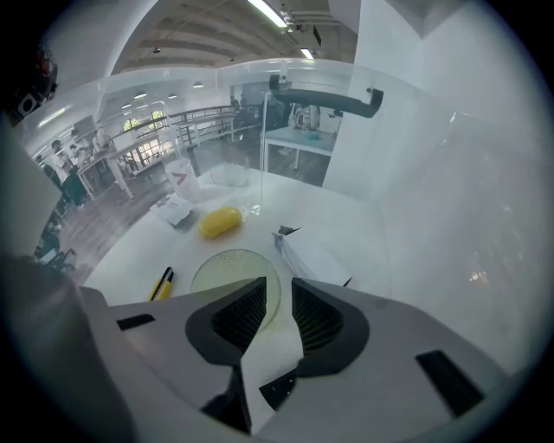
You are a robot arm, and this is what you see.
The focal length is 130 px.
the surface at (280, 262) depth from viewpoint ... 28.3 centimeters
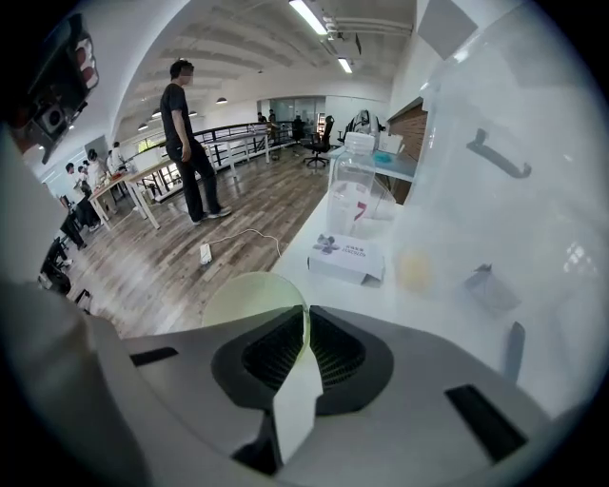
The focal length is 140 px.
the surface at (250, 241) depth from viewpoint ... 133.7 centimeters
